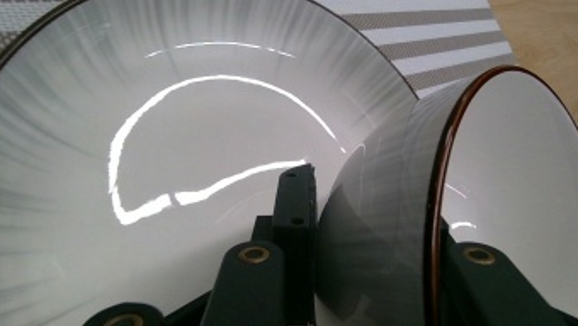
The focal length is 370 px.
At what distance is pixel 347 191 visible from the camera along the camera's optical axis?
0.298 ft

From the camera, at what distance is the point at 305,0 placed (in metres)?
0.158

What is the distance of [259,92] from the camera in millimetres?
162

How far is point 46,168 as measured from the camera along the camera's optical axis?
11.1cm

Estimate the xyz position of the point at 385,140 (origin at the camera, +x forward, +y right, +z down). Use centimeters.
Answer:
(9.2, 2.4, -0.6)

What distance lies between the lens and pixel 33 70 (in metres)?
0.105

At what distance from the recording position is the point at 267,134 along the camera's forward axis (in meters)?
0.160

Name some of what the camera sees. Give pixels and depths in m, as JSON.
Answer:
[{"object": "smaller bowl", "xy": [531, 219], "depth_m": 0.160}]

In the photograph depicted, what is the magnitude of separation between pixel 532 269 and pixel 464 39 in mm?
190

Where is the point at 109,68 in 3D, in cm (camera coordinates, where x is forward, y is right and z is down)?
(12.6, -5.9, -3.1)

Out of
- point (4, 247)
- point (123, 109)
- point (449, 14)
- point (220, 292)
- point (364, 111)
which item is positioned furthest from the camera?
point (449, 14)

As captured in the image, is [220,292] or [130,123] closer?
[220,292]

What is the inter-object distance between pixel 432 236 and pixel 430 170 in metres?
0.013

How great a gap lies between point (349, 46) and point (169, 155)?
94 mm

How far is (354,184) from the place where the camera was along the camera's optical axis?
3.55 inches

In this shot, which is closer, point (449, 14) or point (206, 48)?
point (206, 48)

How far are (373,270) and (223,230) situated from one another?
0.254 feet

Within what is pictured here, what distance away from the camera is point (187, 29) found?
0.143 m
